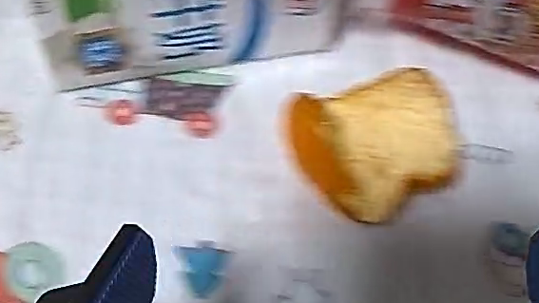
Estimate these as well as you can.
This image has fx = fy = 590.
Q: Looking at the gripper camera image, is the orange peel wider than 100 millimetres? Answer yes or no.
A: No
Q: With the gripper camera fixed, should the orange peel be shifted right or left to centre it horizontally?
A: left
